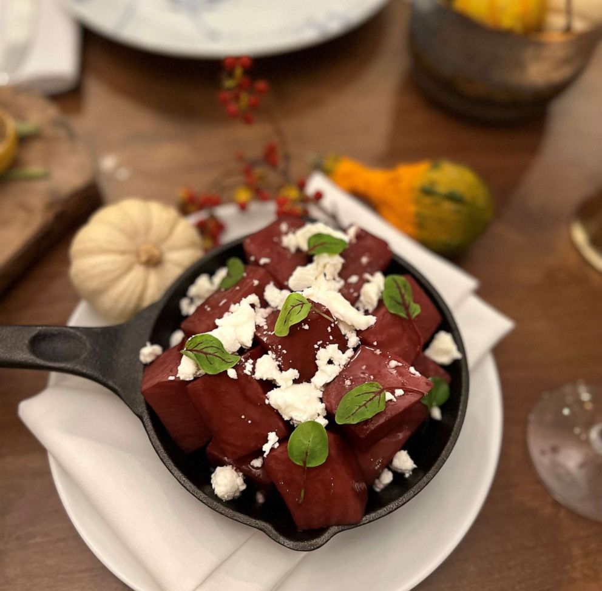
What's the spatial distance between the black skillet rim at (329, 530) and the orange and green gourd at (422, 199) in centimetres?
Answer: approximately 23.8 centimetres
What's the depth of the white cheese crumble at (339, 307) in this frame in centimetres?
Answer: approximately 43.5 centimetres
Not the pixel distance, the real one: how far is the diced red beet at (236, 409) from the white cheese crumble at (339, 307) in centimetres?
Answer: approximately 7.4 centimetres
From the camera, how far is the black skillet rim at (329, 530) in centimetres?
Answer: approximately 41.4 centimetres
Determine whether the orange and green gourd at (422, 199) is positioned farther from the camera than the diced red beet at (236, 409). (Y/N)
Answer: Y
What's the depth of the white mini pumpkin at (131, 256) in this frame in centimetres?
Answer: approximately 51.0 centimetres
